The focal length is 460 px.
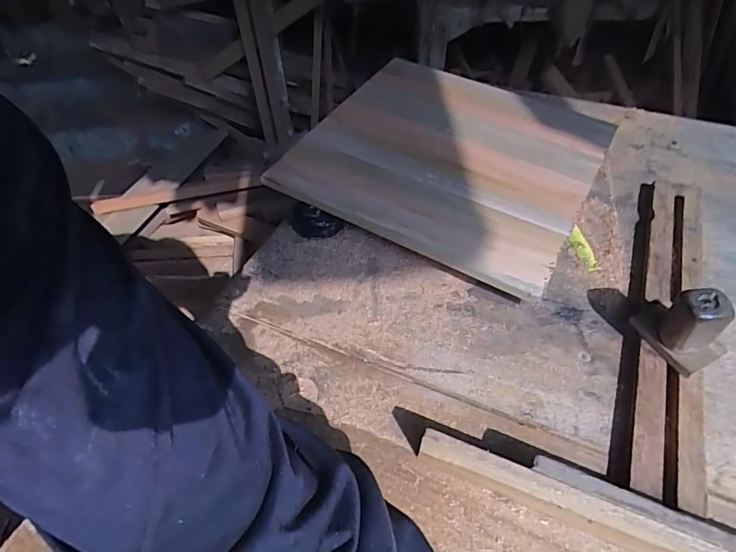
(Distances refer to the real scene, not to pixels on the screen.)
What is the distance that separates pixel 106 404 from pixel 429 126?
60.1 centimetres

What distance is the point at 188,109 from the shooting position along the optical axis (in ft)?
7.54

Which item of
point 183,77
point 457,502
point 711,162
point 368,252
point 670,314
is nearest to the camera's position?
point 457,502

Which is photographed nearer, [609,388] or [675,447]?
[675,447]

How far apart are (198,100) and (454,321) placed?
223.1 centimetres

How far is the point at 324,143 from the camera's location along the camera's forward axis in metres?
0.65

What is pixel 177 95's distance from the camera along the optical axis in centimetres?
227.0

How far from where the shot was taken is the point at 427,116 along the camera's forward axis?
0.69 metres

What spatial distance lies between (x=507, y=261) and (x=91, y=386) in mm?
424

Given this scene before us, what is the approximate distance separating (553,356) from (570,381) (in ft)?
0.10

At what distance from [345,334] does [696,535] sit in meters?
0.33

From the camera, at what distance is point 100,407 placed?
0.509 feet

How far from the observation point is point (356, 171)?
23.84 inches

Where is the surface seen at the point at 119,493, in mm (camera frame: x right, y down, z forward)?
(-84, 73, 154)

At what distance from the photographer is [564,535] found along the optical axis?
359mm

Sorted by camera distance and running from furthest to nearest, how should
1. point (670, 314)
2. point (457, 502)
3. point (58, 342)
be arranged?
point (670, 314) > point (457, 502) > point (58, 342)

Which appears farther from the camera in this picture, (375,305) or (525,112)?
(525,112)

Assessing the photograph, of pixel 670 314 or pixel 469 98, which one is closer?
pixel 670 314

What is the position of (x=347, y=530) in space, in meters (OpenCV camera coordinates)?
(-0.008, 0.101, 0.182)

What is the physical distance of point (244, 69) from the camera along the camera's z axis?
2311 millimetres

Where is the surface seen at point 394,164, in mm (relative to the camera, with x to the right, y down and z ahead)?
(35, -148, 608)

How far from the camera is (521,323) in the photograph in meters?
0.49

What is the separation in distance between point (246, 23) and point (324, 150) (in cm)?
230.7
